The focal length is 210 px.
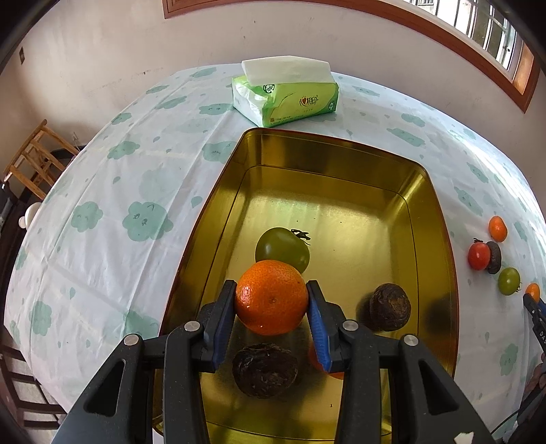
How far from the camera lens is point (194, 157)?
0.737 feet

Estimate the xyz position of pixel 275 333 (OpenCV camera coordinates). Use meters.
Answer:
(0.002, 0.054, 0.103)

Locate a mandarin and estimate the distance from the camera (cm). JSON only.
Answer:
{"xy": [272, 300], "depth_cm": 9.6}

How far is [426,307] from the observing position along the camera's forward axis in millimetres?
128

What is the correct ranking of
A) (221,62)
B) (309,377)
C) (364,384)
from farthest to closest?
(221,62) > (309,377) > (364,384)

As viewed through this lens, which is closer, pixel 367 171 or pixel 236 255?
pixel 236 255

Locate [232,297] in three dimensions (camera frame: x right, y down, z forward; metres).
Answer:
(-0.020, 0.033, 0.101)

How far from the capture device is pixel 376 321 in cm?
12.4

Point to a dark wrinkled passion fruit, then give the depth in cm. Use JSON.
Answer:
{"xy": [389, 307], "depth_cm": 12.0}

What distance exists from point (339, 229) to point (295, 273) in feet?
0.29

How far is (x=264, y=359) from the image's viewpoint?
10.0 centimetres

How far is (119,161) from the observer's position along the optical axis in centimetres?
23.1

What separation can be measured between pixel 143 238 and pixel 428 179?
0.27 m

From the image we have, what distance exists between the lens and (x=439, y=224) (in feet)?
0.42

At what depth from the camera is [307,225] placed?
7.03 inches

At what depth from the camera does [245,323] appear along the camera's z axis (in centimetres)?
10.2

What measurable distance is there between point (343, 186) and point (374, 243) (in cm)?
6.6

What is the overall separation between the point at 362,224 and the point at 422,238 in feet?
0.20

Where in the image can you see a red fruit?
(335,374)

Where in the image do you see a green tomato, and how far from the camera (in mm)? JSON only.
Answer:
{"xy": [283, 249], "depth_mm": 133}

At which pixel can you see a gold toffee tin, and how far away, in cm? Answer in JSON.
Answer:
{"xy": [341, 164], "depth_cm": 18.7}

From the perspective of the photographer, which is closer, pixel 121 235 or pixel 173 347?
pixel 173 347
